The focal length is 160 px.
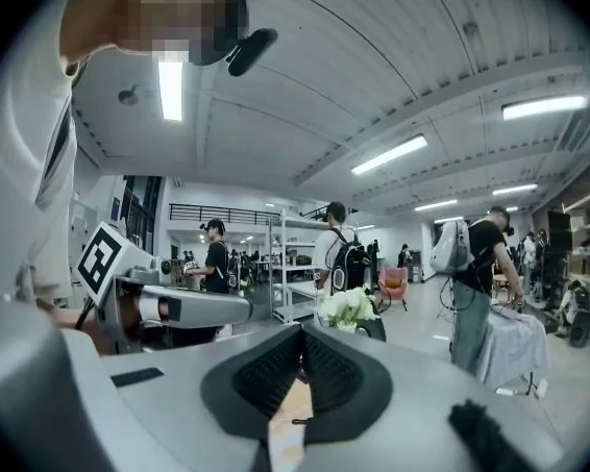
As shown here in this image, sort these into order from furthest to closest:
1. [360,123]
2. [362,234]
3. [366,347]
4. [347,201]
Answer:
[362,234] → [347,201] → [360,123] → [366,347]

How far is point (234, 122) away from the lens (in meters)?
1.74

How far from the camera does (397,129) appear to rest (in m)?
1.57

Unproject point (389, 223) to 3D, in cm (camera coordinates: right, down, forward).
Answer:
(323.7, -46.9, 488.1)

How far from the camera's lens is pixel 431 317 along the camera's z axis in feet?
6.67

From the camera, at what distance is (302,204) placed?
15.234 ft

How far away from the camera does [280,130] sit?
1958 millimetres

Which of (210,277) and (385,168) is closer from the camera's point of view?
(210,277)

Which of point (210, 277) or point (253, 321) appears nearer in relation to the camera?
point (210, 277)

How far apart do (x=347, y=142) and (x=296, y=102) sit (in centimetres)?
95.7

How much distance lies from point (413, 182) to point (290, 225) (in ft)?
9.30

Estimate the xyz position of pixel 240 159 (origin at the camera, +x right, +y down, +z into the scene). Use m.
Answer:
(-0.957, -1.330, 2.560)

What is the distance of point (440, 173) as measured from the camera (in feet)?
7.62

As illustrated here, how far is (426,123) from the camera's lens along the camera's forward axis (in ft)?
4.75

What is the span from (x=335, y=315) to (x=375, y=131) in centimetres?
224.1

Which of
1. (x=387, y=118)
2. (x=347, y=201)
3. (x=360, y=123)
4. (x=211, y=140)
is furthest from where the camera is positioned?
(x=347, y=201)

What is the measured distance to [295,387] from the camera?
36.8cm

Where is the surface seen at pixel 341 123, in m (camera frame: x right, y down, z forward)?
(0.585, -1.490, 1.786)

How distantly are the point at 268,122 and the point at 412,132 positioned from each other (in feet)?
6.39

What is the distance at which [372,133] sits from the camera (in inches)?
68.51

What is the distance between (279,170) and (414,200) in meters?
3.95

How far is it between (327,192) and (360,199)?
991mm

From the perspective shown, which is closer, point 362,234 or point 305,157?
point 305,157
